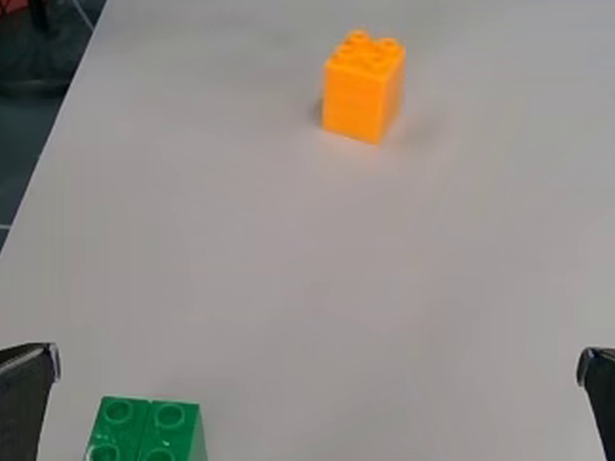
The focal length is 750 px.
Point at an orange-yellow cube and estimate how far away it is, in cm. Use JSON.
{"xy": [366, 69], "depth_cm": 34.5}
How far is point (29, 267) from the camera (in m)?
0.320
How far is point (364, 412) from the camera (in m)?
0.266
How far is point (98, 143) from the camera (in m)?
0.378
